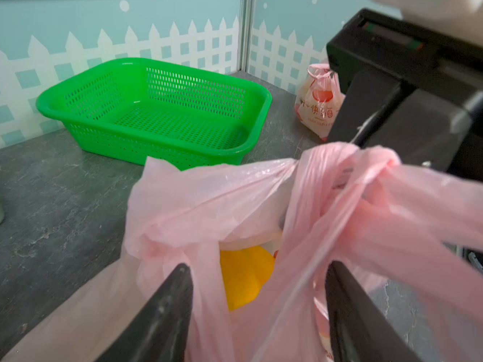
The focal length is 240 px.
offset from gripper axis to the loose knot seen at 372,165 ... 3.9 cm right, 4.7 cm up
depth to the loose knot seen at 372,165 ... 8.3 cm
